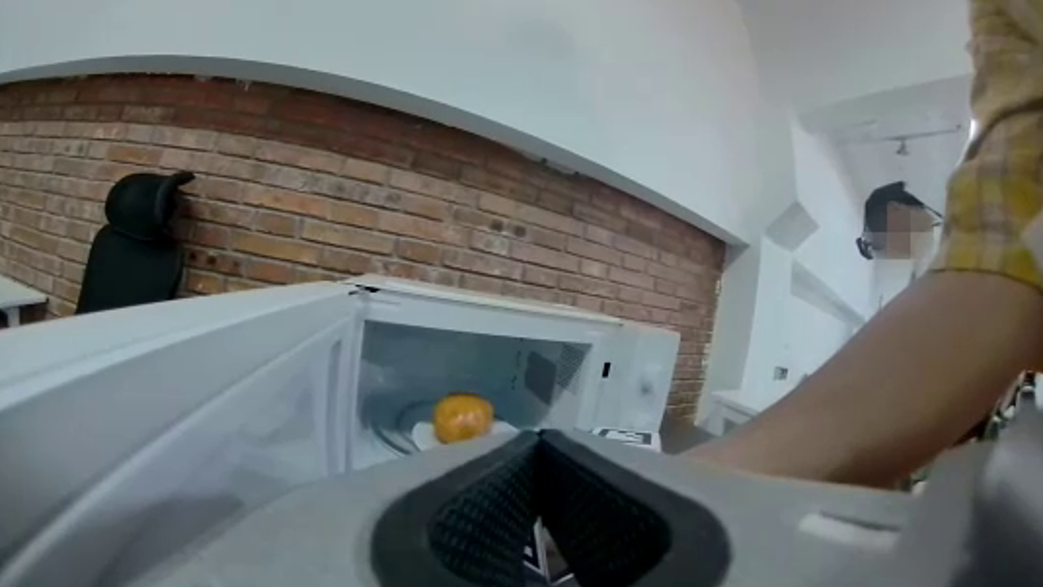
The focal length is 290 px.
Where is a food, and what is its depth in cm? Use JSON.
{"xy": [461, 420], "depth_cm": 34.4}
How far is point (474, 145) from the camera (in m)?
0.766
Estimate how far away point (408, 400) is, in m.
0.495
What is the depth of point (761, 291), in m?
1.124
